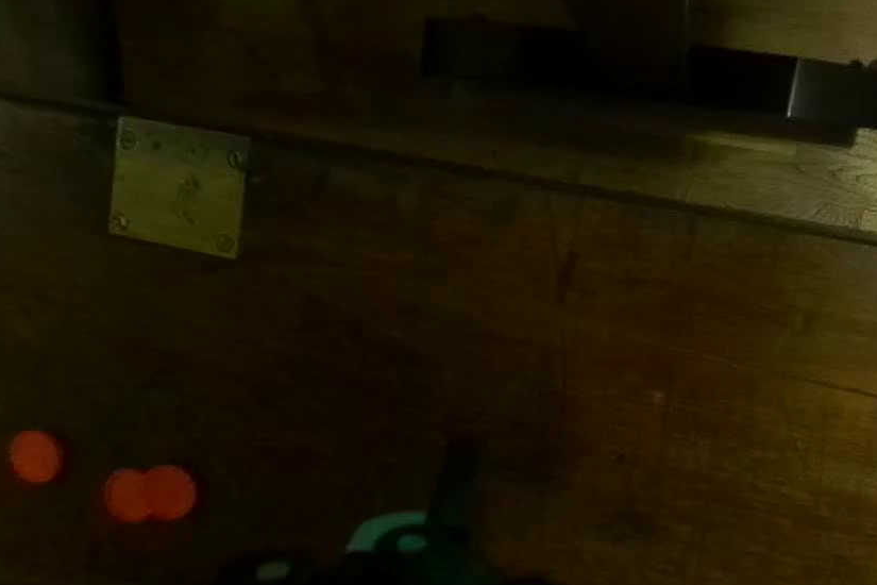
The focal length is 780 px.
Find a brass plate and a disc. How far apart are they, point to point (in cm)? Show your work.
Brass plate: at (179, 187), depth ≈ 43.0 cm
Disc: at (35, 456), depth ≈ 47.0 cm
Difference across the image ≈ 18.6 cm
Depth difference = 47.0 − 43.0 = 4.0 cm
Distance = √(difference across the image² + depth difference²) = √(18.6² + 4.0²) = 19.0 cm
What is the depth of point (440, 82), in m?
1.129
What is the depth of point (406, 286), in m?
0.415
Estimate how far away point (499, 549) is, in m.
0.428
